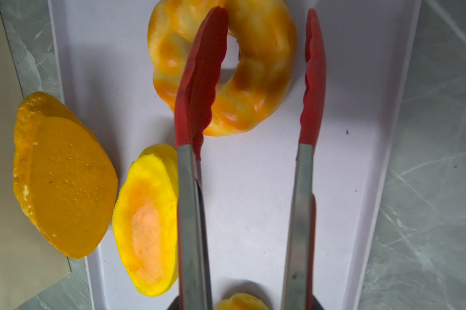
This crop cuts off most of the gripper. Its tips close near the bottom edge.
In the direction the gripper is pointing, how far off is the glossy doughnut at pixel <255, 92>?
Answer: 93 mm
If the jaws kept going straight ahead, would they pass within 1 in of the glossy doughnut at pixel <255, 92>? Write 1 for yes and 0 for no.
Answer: 0
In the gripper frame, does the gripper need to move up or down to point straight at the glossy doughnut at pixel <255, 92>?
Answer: up
